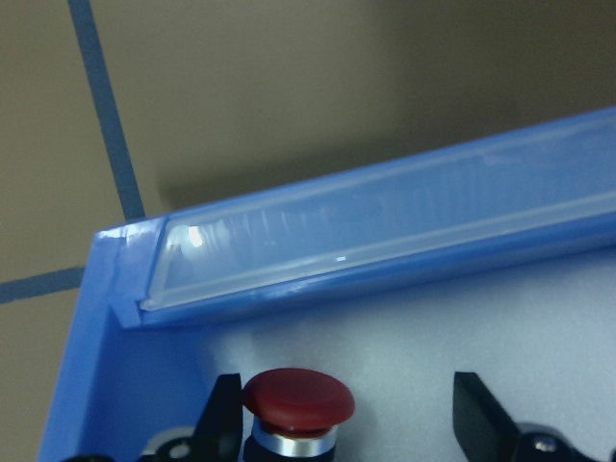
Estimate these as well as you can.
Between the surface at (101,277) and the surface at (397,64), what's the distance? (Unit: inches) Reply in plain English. The distance is about 5.4 in.
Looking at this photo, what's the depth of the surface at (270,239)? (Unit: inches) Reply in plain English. It's 5.5 in away.
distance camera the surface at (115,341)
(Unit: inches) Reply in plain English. Its depth is about 5.3 in.
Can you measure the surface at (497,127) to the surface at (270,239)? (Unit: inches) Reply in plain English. About 4.2 in, straight-line.
